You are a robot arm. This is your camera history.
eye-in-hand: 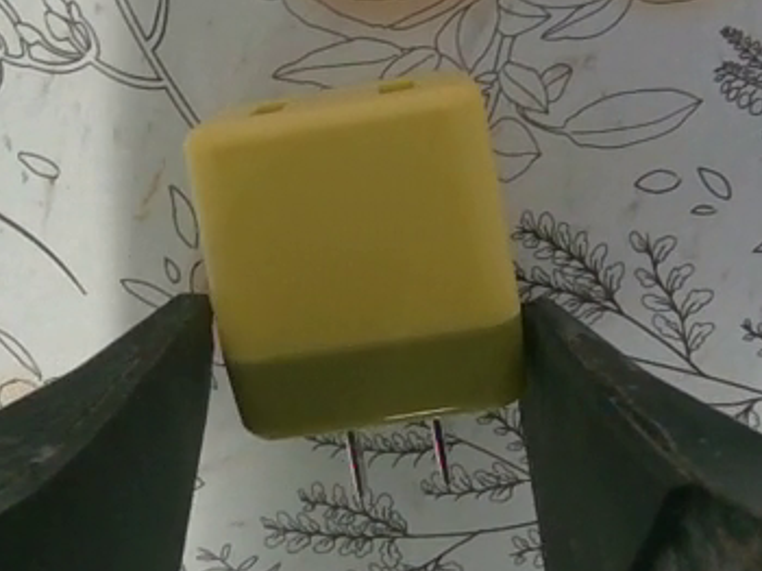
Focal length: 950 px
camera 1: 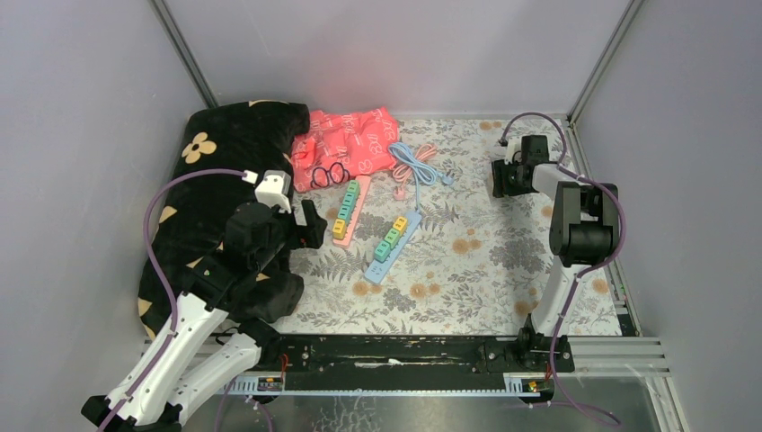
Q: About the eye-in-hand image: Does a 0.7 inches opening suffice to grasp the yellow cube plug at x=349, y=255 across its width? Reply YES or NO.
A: NO
